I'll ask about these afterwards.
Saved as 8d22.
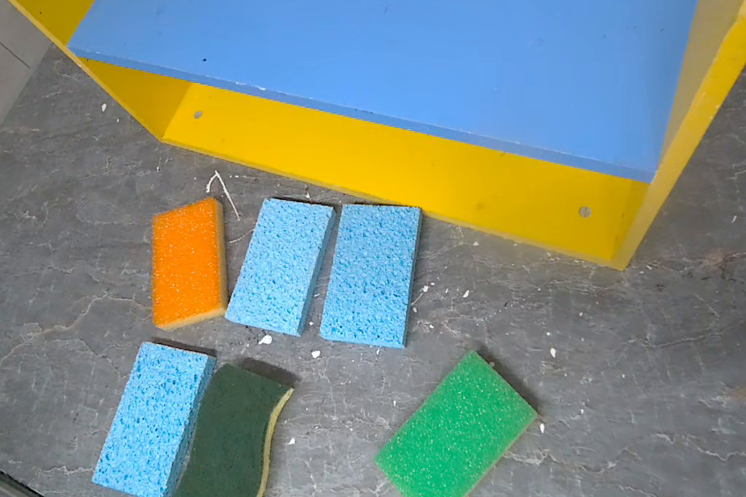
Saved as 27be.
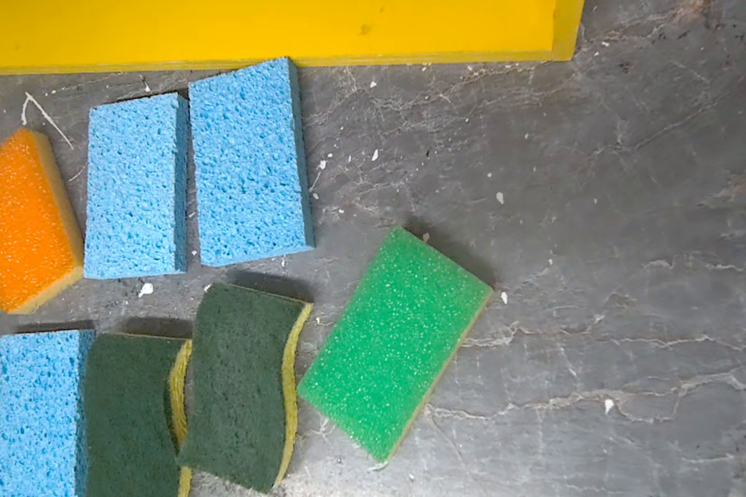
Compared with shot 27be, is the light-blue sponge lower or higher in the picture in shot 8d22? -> lower
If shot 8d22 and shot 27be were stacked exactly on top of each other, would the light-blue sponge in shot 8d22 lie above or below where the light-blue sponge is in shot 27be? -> below
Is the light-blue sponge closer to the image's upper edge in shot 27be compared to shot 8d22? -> yes
